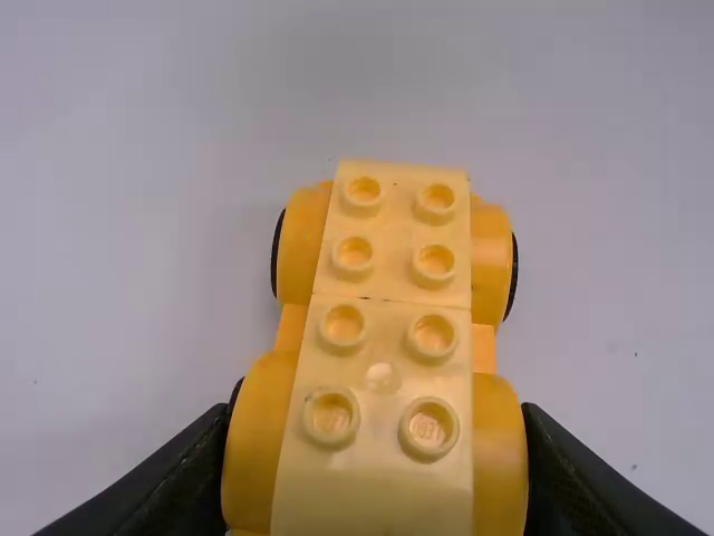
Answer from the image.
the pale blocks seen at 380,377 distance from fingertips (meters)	0.024
